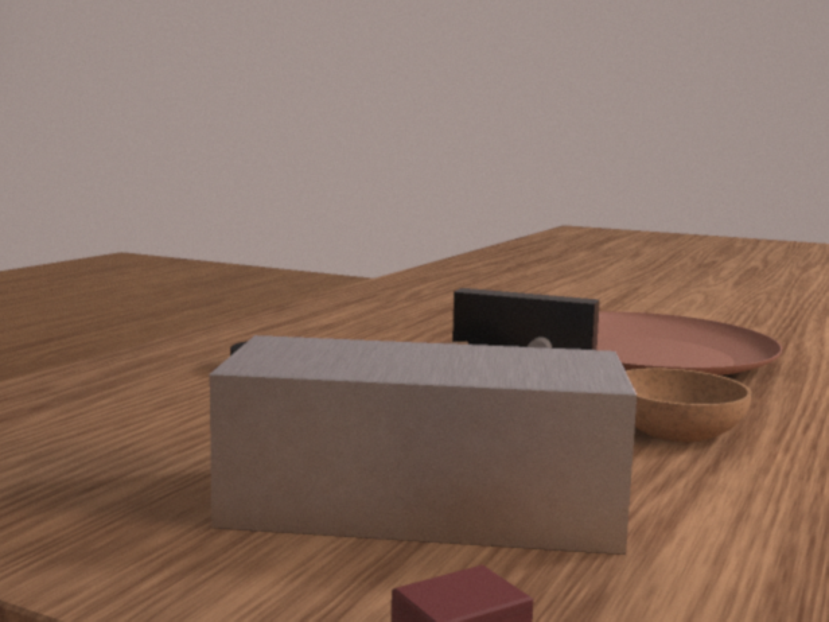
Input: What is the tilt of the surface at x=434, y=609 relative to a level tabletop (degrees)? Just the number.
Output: 1
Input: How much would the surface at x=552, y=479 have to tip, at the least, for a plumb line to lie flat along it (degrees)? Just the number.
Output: 0
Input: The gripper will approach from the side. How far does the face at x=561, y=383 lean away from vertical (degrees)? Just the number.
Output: 90
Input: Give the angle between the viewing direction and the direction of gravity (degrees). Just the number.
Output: 79
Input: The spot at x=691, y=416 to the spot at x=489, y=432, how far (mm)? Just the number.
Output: 227
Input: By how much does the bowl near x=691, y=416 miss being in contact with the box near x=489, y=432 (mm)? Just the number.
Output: 93
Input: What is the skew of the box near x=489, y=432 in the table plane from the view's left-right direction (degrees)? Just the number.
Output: 5
